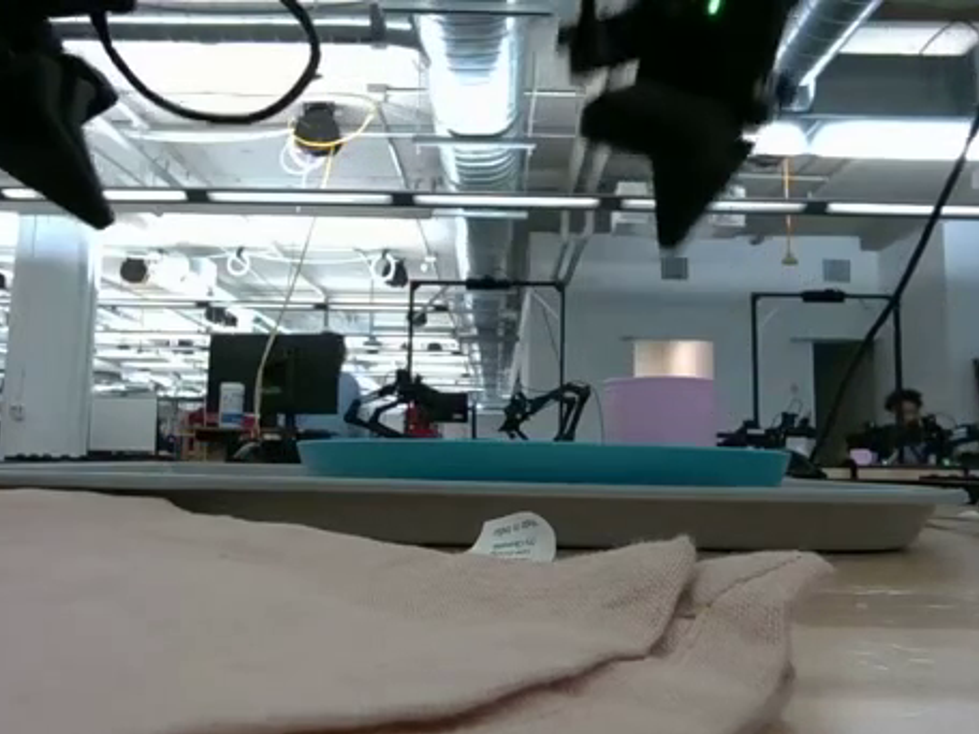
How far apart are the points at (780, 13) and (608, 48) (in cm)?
8.1
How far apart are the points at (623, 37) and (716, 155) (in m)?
0.090
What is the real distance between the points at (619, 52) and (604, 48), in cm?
1.9
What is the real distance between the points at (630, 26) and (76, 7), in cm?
27.9
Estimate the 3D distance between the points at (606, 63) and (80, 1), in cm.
26.8
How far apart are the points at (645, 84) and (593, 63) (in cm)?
7.8
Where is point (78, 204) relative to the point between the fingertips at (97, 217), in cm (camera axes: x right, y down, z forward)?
-0.4, -0.4, -0.9
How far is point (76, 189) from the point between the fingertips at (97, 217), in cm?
1.6
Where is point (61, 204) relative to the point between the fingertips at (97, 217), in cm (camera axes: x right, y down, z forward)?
-1.1, -0.4, -1.1
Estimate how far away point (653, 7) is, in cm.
35.4
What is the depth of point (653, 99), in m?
0.307
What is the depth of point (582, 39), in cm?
36.0
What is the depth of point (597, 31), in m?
0.355
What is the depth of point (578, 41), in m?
0.362
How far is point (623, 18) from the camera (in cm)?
35.3
